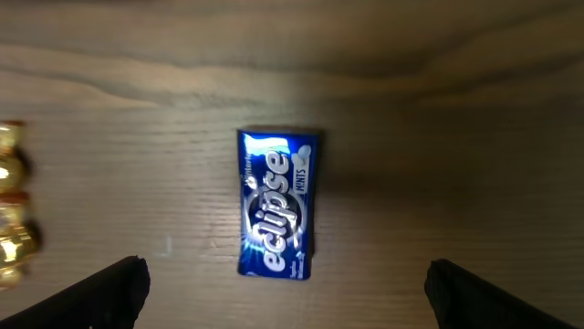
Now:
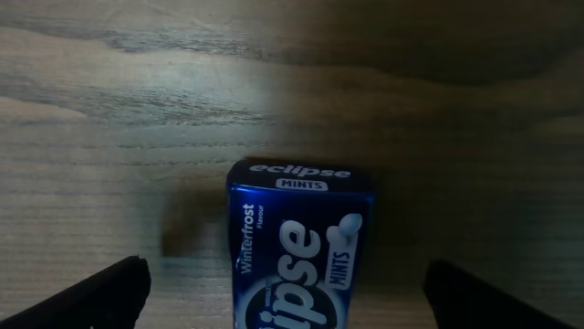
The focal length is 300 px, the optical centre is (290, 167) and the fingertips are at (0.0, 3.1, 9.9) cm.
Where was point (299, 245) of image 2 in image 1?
[277, 166]
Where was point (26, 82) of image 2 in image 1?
[128, 87]
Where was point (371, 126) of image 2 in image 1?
[319, 105]
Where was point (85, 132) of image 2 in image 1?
[156, 115]
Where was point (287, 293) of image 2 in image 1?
[272, 198]
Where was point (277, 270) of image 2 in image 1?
[265, 183]
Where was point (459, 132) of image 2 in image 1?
[371, 106]
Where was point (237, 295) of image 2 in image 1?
[243, 199]
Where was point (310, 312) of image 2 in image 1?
[286, 210]
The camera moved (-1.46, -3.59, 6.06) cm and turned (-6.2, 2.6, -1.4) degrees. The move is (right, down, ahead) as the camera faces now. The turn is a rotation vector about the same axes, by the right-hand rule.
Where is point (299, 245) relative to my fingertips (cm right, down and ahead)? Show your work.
In image 1: (277, 166)
Lens distortion: small
Corrected for the turn = (277, 166) rotated by (6.2, -2.6, 1.4) degrees = (264, 133)
Parallax in y = 133 - 245 = -112 px
Pixels from centre = 133 - 167 = -34 px
Depth = (focal length * move down - pixels from centre * move ahead) / parallax = (300 * (-3.59) - (-34) * 6.06) / (-112) = (-1077 - (-206.04)) / (-112) = -870.96 / (-112) = 7.8 cm
Right of the camera = (x - centre x) * depth / focal length = (299 - 290) * 7.8 / 300 = 0.2 cm
Down from the camera = (y - centre y) * depth / focal length = (245 - 167) * 7.8 / 300 = 2.0 cm
From the fingertips = (right, down, depth) - fingertips = (0.2, 2.0, 7.8) - (0.0, 3.1, 9.9) = (0.2, -1.1, -2.1) cm
Would closing now pinch that exact spot? no
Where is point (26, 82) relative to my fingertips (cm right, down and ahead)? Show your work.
In image 1: (128, 87)
Lens distortion: small
Corrected for the turn = (128, 87) rotated by (6.2, -2.6, 1.4) degrees = (106, 44)
Parallax in x = 106 - 26 = 80 px
Pixels from centre = 106 - 290 = -184 px
Depth = (focal length * move right - pixels from centre * move ahead) / parallax = (300 * (-1.46) - (-184) * 6.06) / 80 = (-438 - (-1115.04)) / 80 = 677.04 / 80 = 8.5 cm
Right of the camera = (x - centre x) * depth / focal length = (26 - 290) * 8.5 / 300 = -7.5 cm
Down from the camera = (y - centre y) * depth / focal length = (82 - 167) * 8.5 / 300 = -2.4 cm
From the fingertips = (right, down, depth) - fingertips = (-7.5, -2.4, 8.5) - (0.0, 3.1, 9.9) = (-7.5, -5.5, -1.4) cm
Would closing now pinch that exact spot? no
